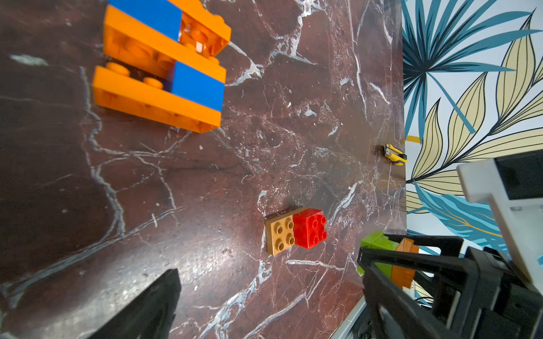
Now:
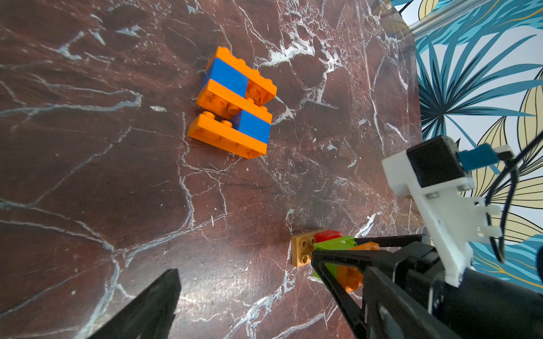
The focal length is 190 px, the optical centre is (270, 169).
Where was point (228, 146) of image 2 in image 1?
[166, 117]
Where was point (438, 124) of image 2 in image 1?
[420, 83]
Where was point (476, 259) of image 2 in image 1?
[446, 215]
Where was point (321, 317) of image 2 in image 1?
[302, 298]
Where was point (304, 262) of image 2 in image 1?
[280, 248]
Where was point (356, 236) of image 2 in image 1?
[338, 209]
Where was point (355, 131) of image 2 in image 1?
[336, 93]
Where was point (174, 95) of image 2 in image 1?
[58, 37]
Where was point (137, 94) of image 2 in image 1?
out of view
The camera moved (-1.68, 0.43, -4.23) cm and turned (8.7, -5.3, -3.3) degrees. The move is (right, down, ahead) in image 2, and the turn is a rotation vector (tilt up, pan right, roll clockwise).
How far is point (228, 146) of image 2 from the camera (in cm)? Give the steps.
Same point in image 1: (166, 117)
Lens distortion: small
Without the rotation = (166, 117) rotated by (-8.7, 5.3, 3.3) degrees = (193, 144)
Disparity in x = 193 - 228 = -35 px
Pixels from centre = 193 - 270 = -77 px
Depth = (focal length * move right - pixels from centre * move ahead) / disparity = (190 * (-1.68) - (-77) * (-4.23)) / (-35) = (-319.2 - 325.71) / (-35) = -644.91 / (-35) = 18.4 cm
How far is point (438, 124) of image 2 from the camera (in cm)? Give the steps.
Same point in image 1: (420, 83)
Lens distortion: small
Without the rotation = (420, 83) rotated by (-8.7, 5.3, 3.3) degrees = (446, 120)
Disparity in x = 446 - 438 = 8 px, too small to triangulate
Depth by eye ~ 57.7 cm
